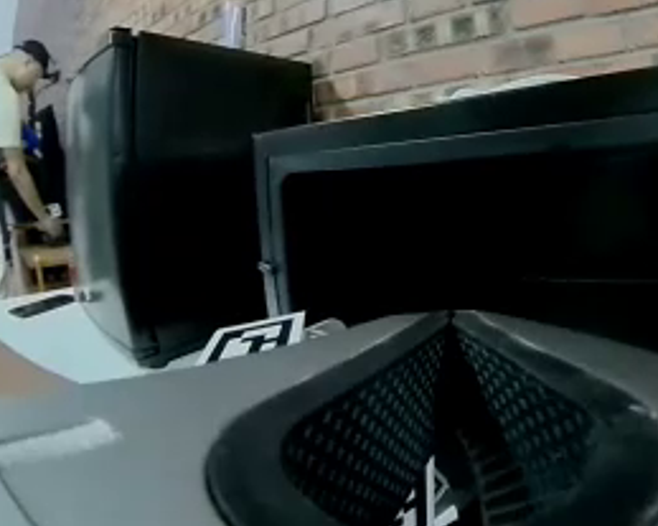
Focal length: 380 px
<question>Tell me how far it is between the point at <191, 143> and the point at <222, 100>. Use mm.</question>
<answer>The distance of the point at <191, 143> from the point at <222, 100> is about 91 mm.</answer>
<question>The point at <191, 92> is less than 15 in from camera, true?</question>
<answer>no</answer>
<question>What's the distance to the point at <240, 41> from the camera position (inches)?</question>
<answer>The distance from the camera to the point at <240, 41> is 27.7 in.</answer>
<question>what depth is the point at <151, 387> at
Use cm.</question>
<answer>The point at <151, 387> appears at a camera distance of 8.2 cm.</answer>
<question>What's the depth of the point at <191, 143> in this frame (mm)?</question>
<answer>Seen from the camera, the point at <191, 143> lies at a depth of 594 mm.</answer>
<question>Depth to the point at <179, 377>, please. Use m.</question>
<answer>The point at <179, 377> sits 0.088 m from the camera.</answer>
